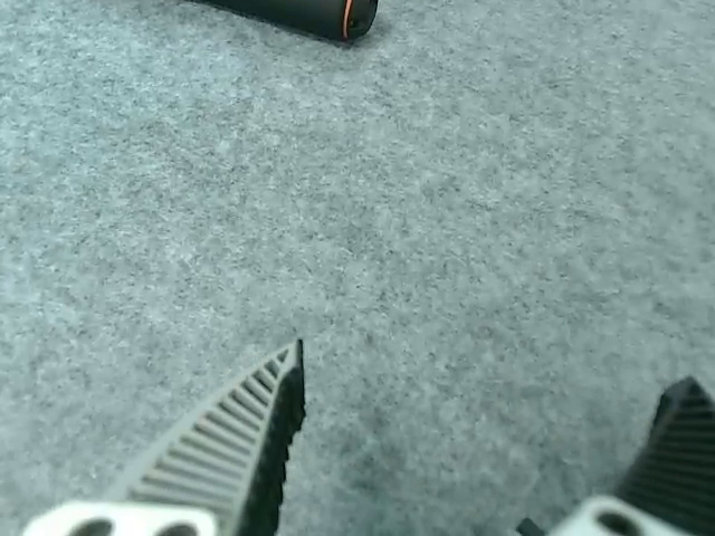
How far from the camera would you say the spot at (522, 495) is? 0.162 metres
What distance is there between the spot at (254, 287) and the spot at (312, 172)? 0.062 metres
Where along the depth axis is the spot at (337, 143), counting from the camera? 0.234 metres
Are the camera and the spot at (312, 172) separated by more than 0.1 metres? yep
